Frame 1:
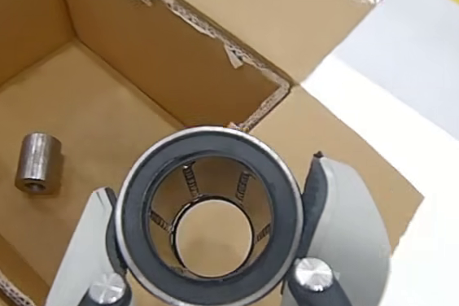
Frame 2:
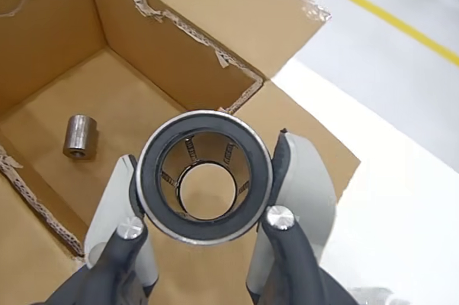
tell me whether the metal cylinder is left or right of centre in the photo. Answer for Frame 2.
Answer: left
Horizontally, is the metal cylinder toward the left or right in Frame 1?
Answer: left
